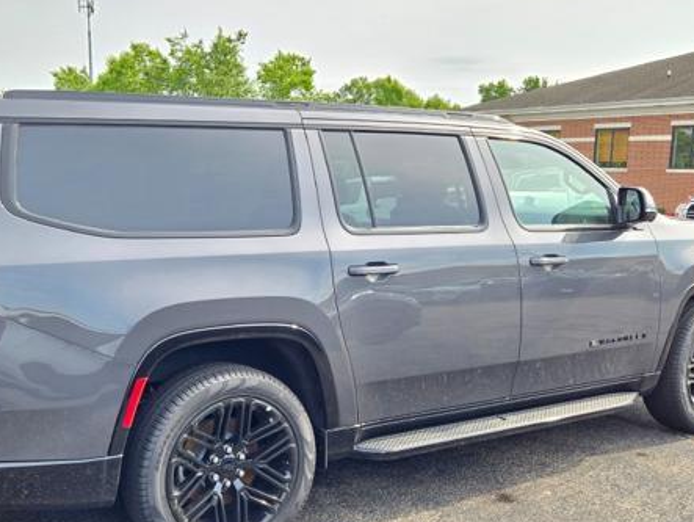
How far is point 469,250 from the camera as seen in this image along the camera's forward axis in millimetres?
3614

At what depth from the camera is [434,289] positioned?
3447 millimetres

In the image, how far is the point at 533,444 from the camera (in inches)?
178

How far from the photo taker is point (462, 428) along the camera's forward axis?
144 inches

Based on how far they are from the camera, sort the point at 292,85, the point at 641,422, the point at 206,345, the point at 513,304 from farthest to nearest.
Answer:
1. the point at 292,85
2. the point at 641,422
3. the point at 513,304
4. the point at 206,345

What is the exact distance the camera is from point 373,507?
3580 millimetres

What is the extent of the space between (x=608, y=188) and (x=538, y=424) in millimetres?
1462

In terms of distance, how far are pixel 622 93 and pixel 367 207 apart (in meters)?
26.1

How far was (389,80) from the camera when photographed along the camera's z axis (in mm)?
81168

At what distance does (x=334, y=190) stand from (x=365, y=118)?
456 mm

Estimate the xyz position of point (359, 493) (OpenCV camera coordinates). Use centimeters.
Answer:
(6, 121, 376)

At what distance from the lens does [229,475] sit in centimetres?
299

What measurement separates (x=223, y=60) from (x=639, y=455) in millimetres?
29857

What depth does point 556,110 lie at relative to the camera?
28.1 meters

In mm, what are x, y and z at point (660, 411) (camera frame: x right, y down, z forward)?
(1965, 950, 4712)

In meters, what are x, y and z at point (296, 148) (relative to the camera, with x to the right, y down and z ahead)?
(-0.23, -0.51, 3.27)

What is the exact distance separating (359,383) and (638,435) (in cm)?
243

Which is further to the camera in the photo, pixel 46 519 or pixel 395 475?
pixel 395 475

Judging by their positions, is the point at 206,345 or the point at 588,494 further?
the point at 588,494

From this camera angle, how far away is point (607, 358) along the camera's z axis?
4.19 m

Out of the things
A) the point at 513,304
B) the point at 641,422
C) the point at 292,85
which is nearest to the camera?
the point at 513,304

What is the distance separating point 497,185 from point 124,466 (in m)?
2.33
